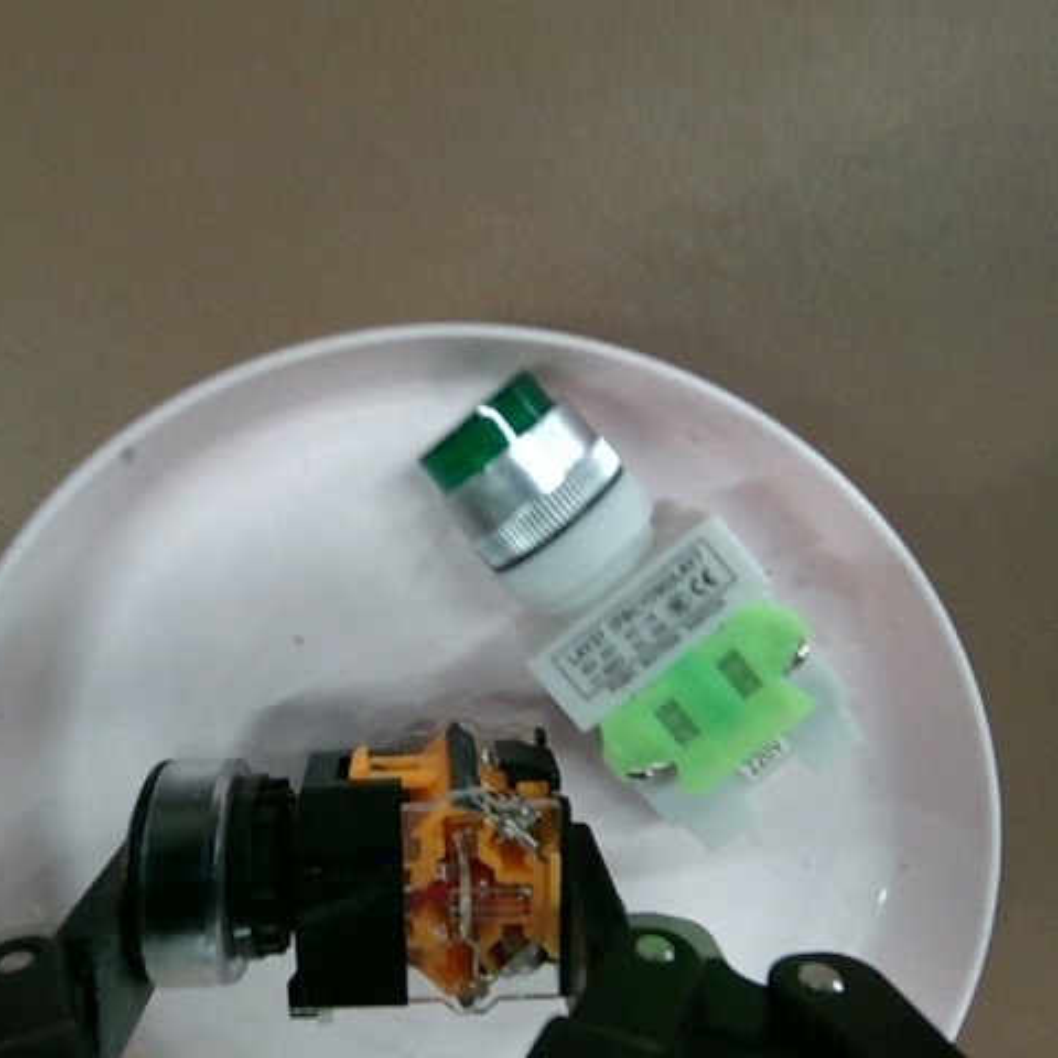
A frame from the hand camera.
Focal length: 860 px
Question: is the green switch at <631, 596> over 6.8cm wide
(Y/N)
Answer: N

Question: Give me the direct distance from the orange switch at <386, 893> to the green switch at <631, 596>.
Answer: Between the orange switch at <386, 893> and the green switch at <631, 596>, the distance is 5.8cm.

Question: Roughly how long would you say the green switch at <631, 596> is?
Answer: The overall length of the green switch at <631, 596> works out to 7.6cm.

